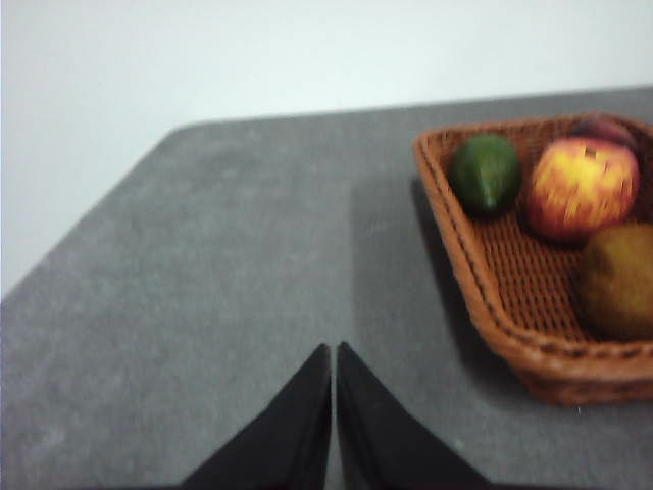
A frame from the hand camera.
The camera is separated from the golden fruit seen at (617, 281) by 23.3 centimeters.
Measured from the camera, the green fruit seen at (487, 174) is 35.1 centimeters away.
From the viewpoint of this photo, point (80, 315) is 33.6 centimeters away.
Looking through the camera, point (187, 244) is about 40.6 centimeters away.
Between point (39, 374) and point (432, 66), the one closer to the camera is point (39, 374).
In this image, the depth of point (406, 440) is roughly 7.7 centimeters.
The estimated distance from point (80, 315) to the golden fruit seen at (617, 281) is 34.3 centimeters.
